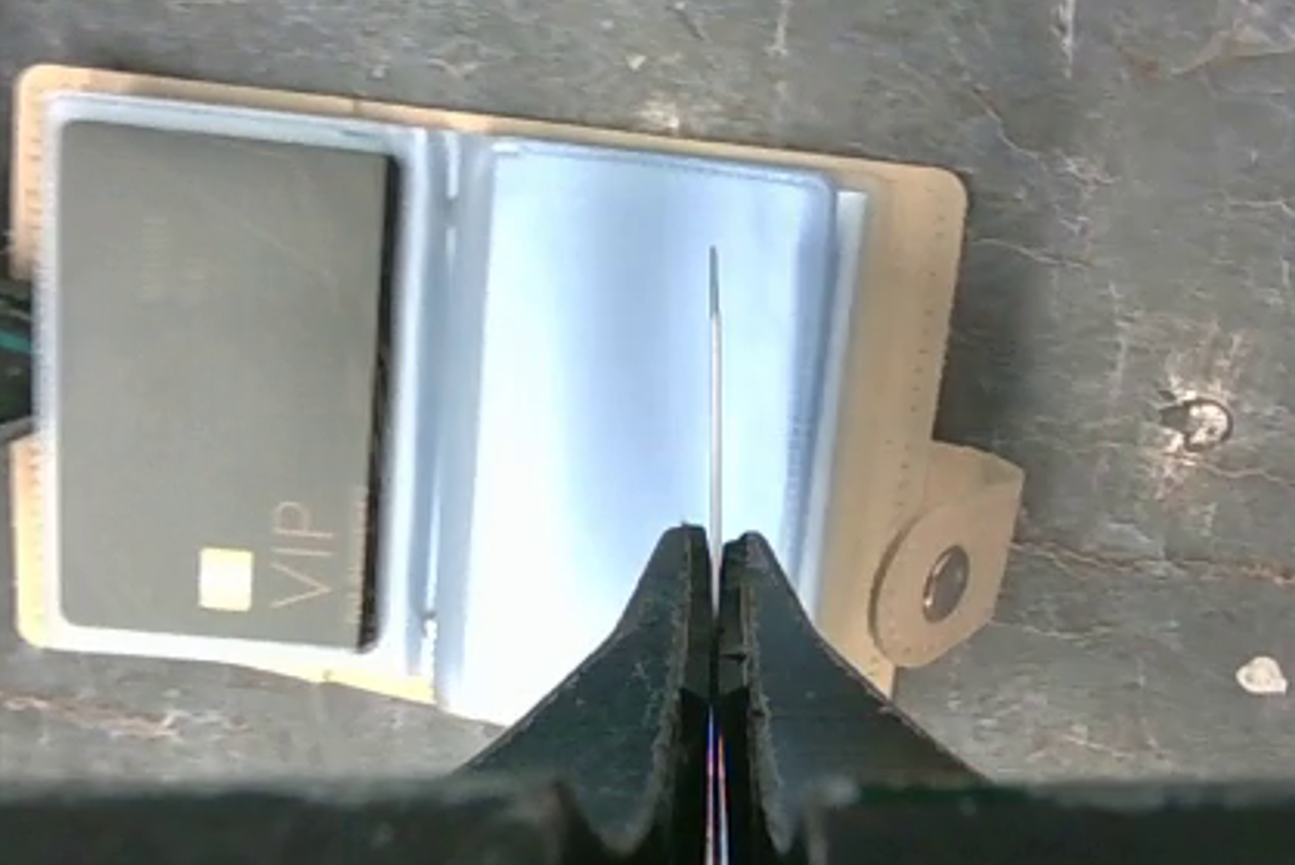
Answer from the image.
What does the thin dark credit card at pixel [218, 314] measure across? Roughly 5.3 cm.
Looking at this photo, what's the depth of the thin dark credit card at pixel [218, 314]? Roughly 19.9 cm.
